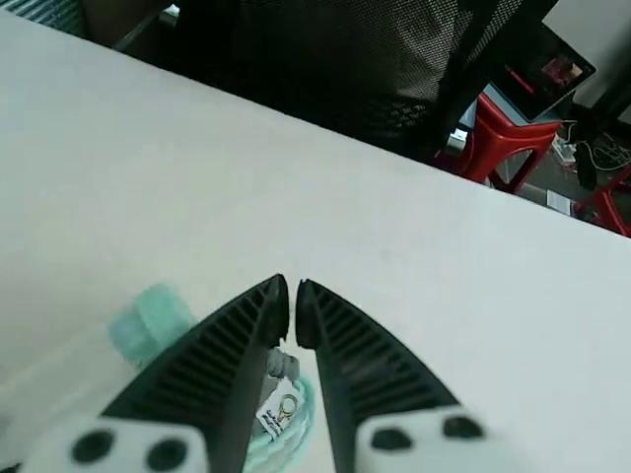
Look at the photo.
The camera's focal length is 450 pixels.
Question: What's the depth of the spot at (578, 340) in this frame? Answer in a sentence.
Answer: From the viewpoint of this photo, the spot at (578, 340) is 36.6 cm away.

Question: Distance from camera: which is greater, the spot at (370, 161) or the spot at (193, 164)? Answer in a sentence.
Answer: Between the spot at (370, 161) and the spot at (193, 164), the greater distance from the camera belongs to the spot at (370, 161).

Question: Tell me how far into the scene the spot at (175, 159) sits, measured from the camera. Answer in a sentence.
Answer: From the viewpoint of this photo, the spot at (175, 159) is 38.1 cm away.

